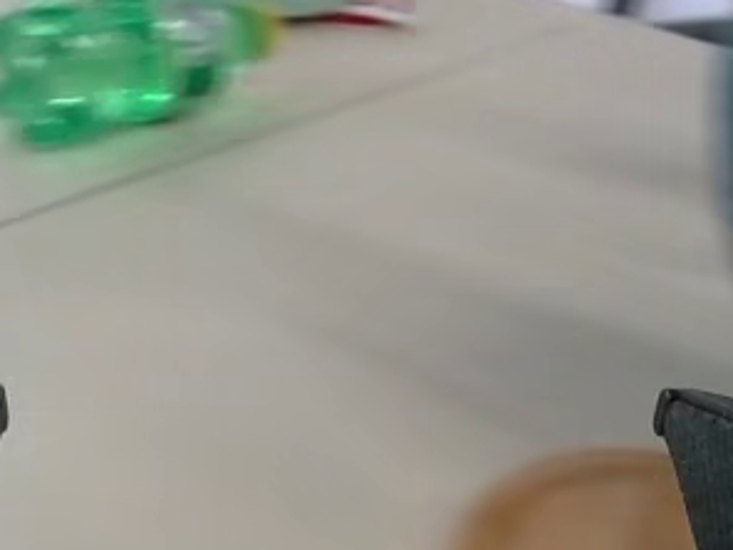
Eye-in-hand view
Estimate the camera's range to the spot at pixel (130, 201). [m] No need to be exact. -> 0.38
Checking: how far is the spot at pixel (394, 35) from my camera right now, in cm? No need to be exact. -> 65
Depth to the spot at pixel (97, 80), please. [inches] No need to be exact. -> 16
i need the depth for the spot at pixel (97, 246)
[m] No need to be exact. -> 0.34
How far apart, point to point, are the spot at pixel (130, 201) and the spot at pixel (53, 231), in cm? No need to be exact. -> 4
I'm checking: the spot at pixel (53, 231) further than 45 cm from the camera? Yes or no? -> No.
